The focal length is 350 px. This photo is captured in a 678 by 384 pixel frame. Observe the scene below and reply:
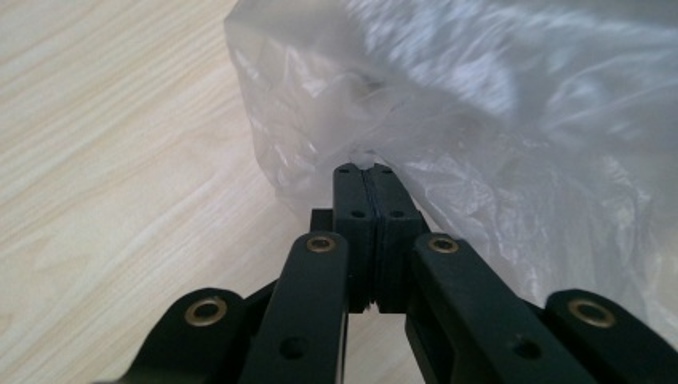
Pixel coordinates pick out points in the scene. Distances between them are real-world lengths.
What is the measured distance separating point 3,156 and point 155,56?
0.311 ft

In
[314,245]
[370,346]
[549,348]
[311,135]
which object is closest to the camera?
[549,348]

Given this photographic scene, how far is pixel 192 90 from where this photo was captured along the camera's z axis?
0.622 feet

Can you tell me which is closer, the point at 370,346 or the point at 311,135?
the point at 370,346

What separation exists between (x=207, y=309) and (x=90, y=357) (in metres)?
0.14

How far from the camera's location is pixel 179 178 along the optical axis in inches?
6.92

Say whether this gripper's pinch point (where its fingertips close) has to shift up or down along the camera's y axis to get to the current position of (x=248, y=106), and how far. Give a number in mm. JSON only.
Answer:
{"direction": "up", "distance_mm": 48}

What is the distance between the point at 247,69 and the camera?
19.1 cm

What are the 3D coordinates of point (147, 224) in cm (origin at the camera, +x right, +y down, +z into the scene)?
(-9.4, 1.6, 17.0)

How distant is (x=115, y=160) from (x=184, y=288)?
0.08 metres

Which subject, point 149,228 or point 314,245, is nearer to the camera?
point 314,245

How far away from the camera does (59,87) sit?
0.19 metres

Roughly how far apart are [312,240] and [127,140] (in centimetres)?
15.4

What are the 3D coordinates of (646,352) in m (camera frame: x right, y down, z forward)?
(0.045, 0.024, 0.051)

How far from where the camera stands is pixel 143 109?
188 millimetres

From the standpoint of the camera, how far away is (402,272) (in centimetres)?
8.4

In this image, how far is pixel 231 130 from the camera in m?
0.18

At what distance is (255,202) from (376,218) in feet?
0.32

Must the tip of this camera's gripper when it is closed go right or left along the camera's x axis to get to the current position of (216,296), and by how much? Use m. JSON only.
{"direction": "left", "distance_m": 0.033}

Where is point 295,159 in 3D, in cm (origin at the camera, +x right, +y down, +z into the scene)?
(-2.2, -1.7, 17.4)

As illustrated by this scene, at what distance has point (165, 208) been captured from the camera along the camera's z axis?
17.2 centimetres

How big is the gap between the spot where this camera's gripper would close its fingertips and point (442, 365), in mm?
55

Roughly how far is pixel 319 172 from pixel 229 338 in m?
0.12

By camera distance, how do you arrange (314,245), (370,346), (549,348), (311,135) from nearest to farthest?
(549,348) → (314,245) → (370,346) → (311,135)

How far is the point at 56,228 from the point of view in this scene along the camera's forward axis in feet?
0.56

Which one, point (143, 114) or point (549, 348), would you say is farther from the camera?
point (143, 114)

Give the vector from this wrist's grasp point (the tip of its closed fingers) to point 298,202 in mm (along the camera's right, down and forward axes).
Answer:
(-30, 3, 58)
